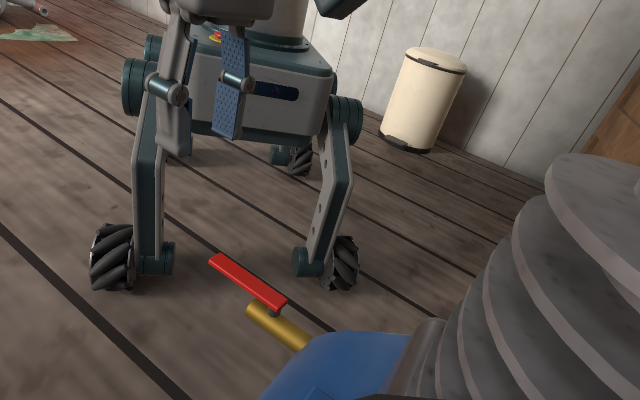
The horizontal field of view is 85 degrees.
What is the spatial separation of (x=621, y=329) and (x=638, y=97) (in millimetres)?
1351

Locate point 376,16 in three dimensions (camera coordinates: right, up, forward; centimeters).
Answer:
(26.7, 86.8, 166.5)

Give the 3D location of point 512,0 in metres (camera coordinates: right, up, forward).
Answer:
(0.756, 0.784, 1.382)

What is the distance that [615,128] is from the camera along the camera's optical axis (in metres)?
1.01

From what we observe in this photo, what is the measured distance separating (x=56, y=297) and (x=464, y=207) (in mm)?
1094

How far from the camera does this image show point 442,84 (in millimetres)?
1322

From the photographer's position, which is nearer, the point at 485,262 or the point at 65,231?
the point at 65,231

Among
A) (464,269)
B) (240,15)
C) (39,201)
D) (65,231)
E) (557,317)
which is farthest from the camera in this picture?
(464,269)

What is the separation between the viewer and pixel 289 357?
1.856ft

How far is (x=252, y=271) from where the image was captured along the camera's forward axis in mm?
701

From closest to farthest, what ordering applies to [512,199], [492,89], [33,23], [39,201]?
1. [39,201]
2. [512,199]
3. [492,89]
4. [33,23]

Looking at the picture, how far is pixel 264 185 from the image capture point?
38.57 inches

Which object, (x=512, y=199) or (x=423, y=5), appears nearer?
(x=512, y=199)

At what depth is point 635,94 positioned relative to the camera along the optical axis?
1.07 meters

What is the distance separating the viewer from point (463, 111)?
1.61m

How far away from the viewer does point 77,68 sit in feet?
4.44

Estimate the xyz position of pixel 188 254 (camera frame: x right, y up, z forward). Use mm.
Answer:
(-261, -108, 697)

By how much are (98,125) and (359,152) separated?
859 mm

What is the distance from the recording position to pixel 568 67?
136.5 centimetres

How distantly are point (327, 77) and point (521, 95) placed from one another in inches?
49.80

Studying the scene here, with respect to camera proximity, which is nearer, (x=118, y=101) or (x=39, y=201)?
(x=39, y=201)

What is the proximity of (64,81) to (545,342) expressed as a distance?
61.11 inches

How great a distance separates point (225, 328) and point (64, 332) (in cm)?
22.7
